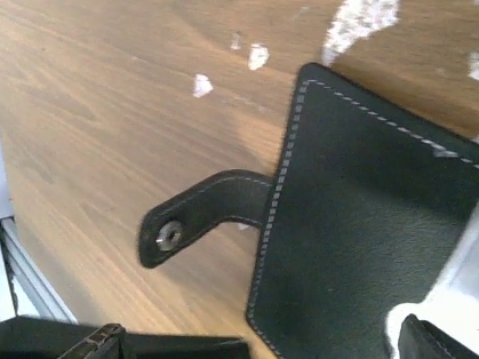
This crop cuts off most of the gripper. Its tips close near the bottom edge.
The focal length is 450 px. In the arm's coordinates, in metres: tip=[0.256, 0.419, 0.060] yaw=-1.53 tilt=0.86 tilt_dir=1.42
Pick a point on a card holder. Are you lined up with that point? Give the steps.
Card holder: pixel (374, 191)
Going straight down, the gripper lands at: (378, 284)
Offset right in the image ≈ -0.003 m
Offset up in the image ≈ 0.025 m
Image right, in the arm's axes = (cos(yaw), sin(yaw)) = (cos(-1.53), sin(-1.53)) = (0.041, -0.999)
Image up, in the arm's axes = (-sin(yaw), cos(yaw)) = (0.999, 0.041)
Move = offset right × image right + offset up × image up = -0.003 × (0.041, -0.999) + 0.025 × (0.999, 0.041) = (0.025, 0.004) m
Target = tip + move = (0.256, 0.419) + (0.025, 0.004) = (0.281, 0.423) m
Distance to move = √(0.025² + 0.004²) = 0.025 m
Lined up (within 0.02 m)? 0.025 ≥ 0.02, so no
